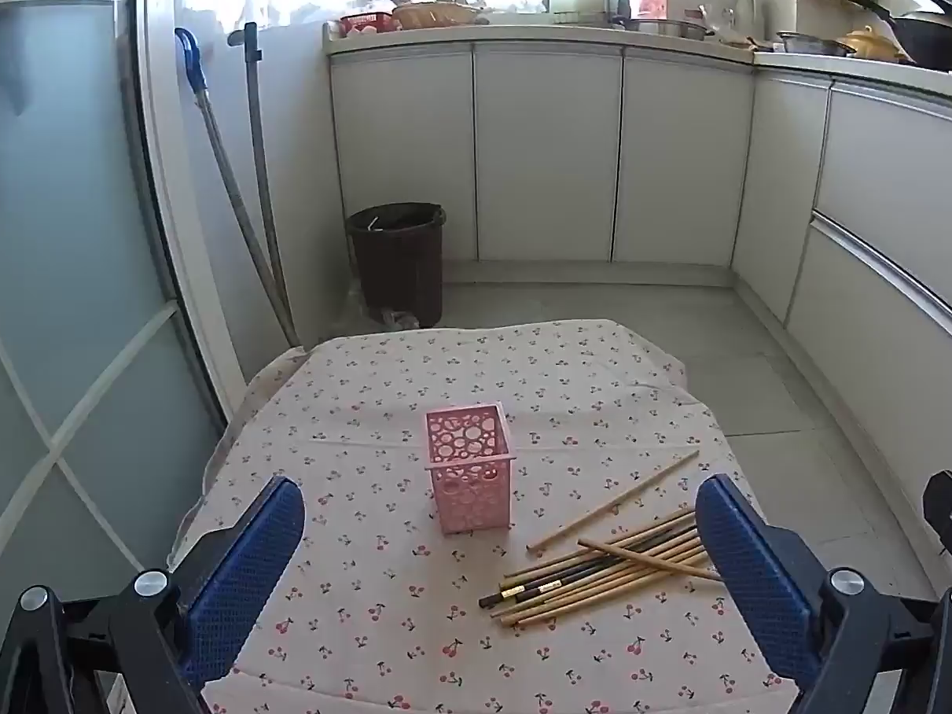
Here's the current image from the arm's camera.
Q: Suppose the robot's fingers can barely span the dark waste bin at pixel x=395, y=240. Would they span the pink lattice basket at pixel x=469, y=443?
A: yes
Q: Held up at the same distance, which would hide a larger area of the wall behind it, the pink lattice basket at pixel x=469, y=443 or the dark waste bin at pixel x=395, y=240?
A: the dark waste bin
